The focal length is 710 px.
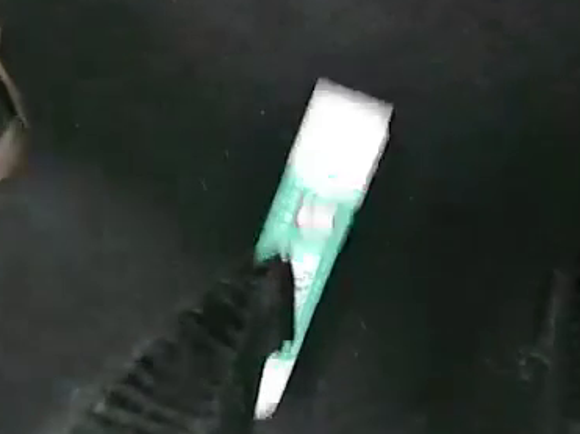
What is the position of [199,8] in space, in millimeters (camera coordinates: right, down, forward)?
(-24, -56, 190)

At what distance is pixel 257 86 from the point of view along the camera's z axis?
19.3cm

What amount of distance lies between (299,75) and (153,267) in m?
0.069

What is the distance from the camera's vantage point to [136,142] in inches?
7.74

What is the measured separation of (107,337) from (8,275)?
1.29 inches

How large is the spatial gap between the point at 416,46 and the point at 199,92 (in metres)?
0.061

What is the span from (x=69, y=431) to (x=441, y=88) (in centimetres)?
13.2

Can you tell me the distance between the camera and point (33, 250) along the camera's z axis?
0.679 feet

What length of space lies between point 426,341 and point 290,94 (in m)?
0.079

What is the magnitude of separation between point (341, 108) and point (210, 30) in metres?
0.041

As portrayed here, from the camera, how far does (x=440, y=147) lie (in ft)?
0.624

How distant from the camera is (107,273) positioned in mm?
206

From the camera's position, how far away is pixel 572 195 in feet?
0.611

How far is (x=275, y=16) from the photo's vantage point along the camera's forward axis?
0.617ft

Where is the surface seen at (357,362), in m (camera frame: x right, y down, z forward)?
(0.019, 0.041, 0.203)

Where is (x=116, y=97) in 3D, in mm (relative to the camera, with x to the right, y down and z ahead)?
(-47, -33, 194)

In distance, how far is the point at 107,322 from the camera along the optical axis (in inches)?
8.24

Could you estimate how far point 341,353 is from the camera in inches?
7.99
